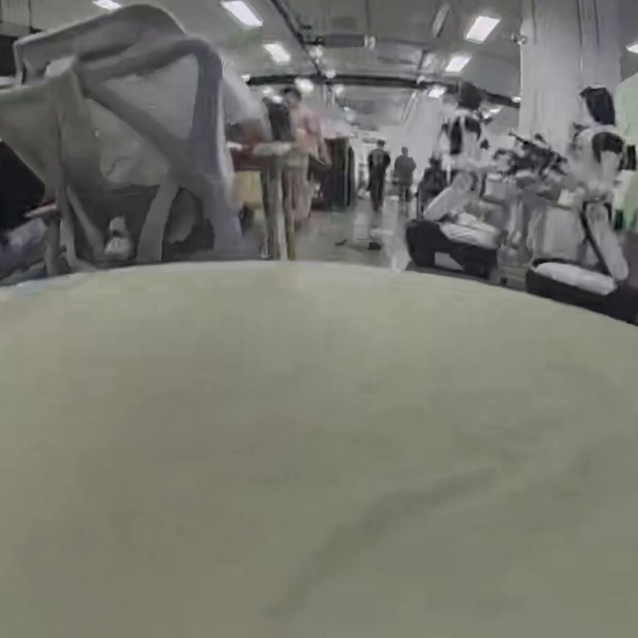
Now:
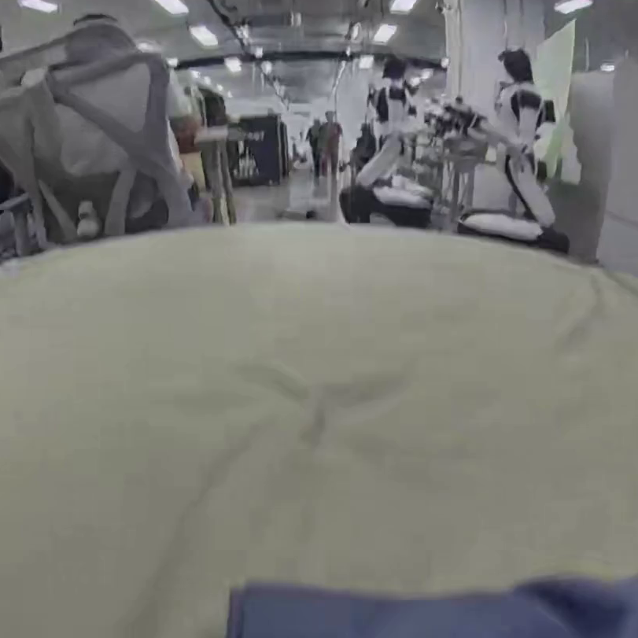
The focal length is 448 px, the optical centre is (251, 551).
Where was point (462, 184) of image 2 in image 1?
[532, 227]
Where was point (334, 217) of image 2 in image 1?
[398, 253]
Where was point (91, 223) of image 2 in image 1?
[123, 243]
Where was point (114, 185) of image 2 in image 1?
[151, 200]
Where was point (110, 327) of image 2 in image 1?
[62, 453]
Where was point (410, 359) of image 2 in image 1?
[546, 632]
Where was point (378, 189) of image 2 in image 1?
[444, 226]
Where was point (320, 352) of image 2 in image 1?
[391, 603]
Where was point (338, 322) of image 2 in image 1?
[427, 505]
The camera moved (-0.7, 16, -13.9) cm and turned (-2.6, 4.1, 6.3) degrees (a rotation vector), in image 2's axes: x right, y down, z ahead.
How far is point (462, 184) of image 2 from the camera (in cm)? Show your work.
Match in image 1: (532, 227)
Lens distortion: too large to triangulate
Depth by eye ≈ 248.7 cm
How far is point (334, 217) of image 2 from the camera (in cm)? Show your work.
Match in image 1: (398, 253)
Lens distortion: too large to triangulate
Depth by eye ≈ 308.0 cm
